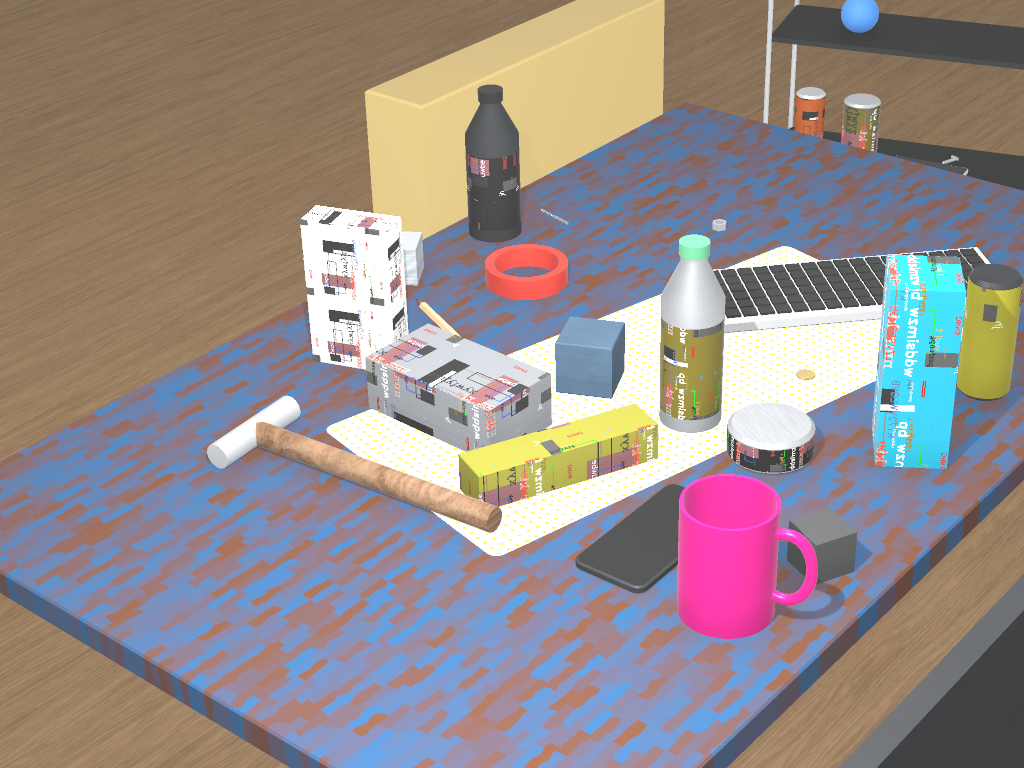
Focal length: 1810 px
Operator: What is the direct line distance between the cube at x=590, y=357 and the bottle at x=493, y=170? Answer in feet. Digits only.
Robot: 1.3
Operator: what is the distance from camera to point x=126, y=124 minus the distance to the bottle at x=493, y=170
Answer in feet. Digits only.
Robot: 7.0
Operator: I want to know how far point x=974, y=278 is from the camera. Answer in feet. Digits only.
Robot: 5.9
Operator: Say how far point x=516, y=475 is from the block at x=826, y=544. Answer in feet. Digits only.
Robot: 1.0
